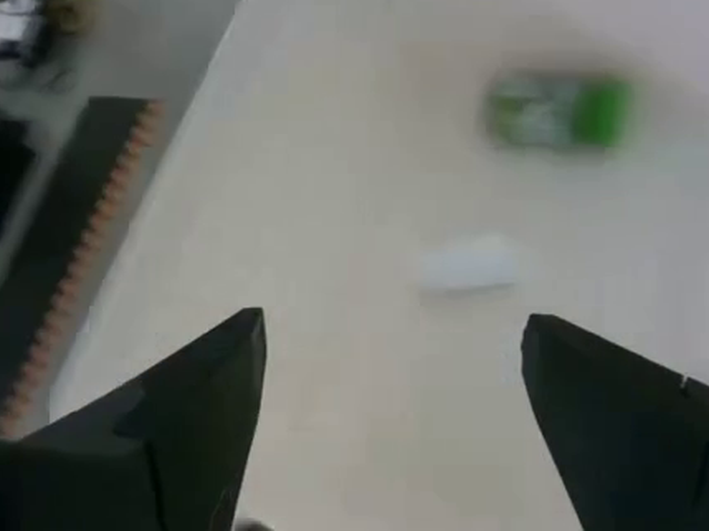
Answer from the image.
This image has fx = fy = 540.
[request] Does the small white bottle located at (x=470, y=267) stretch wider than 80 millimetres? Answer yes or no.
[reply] no
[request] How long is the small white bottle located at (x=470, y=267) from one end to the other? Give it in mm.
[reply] 83 millimetres
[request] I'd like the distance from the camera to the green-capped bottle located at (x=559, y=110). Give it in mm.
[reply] 406 millimetres
